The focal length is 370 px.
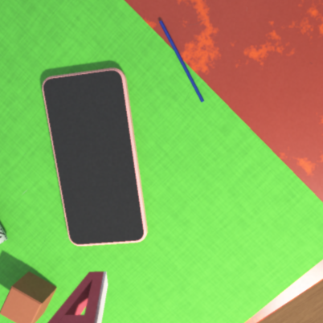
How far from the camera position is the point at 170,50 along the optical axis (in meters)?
0.315

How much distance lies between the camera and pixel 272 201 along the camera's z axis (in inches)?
12.59

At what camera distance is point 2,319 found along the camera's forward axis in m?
0.390

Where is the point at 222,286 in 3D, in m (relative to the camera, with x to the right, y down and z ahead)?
(0.057, 0.116, 0.341)

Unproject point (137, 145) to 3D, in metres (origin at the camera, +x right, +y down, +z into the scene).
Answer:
(-0.022, -0.015, 0.334)

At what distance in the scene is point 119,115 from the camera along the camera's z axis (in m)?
0.324

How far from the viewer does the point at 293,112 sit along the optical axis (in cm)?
30.5

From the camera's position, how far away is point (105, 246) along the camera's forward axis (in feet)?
1.166

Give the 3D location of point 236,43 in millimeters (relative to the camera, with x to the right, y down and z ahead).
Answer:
(62, -97, 305)

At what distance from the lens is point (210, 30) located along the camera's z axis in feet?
1.007

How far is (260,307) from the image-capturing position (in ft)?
1.108

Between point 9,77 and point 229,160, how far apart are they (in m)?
0.210

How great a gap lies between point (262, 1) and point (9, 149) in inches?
10.19

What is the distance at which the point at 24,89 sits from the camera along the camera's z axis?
1.129ft
